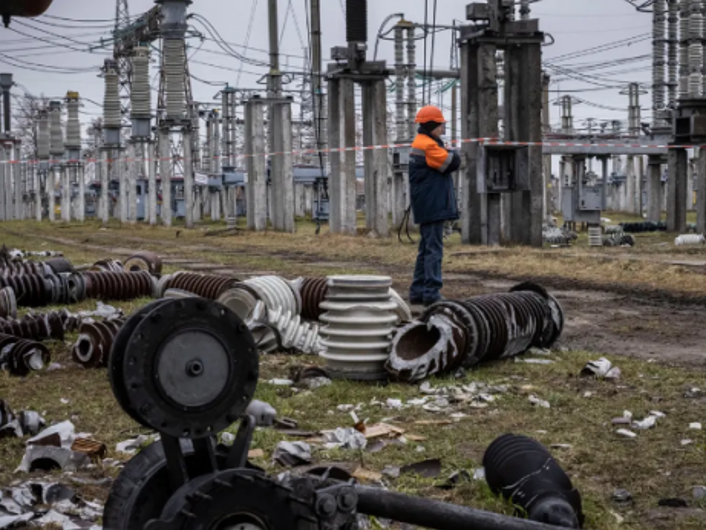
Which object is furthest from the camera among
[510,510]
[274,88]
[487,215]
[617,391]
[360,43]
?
[274,88]

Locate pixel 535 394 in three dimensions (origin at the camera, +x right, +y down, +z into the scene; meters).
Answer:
(1.19, 0.84, 6.39)

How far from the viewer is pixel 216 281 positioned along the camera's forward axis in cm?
1027

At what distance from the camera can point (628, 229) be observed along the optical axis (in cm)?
3124

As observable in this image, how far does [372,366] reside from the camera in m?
6.99

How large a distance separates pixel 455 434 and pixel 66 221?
2094 inches

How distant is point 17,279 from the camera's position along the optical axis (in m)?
11.7

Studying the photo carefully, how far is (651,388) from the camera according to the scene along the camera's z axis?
6521 mm

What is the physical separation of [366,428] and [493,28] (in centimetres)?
1598

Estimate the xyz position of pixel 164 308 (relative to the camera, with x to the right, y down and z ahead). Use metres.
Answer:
(-0.54, 0.12, 2.79)

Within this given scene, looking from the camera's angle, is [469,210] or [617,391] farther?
[469,210]

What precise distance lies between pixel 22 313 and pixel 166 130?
28828 mm

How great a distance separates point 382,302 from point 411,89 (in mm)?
32208

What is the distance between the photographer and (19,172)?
61.9 metres

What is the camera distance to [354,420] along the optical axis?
19.0 feet

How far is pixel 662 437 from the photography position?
17.3 ft

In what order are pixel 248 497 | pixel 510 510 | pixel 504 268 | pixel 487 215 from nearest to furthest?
1. pixel 248 497
2. pixel 510 510
3. pixel 504 268
4. pixel 487 215

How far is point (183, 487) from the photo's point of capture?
110 inches

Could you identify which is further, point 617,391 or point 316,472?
point 617,391

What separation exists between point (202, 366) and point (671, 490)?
2479mm

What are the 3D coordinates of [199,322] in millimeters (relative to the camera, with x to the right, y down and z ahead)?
(-446, 167, 2853)

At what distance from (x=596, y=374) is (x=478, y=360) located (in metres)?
0.87

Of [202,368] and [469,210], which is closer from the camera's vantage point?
[202,368]
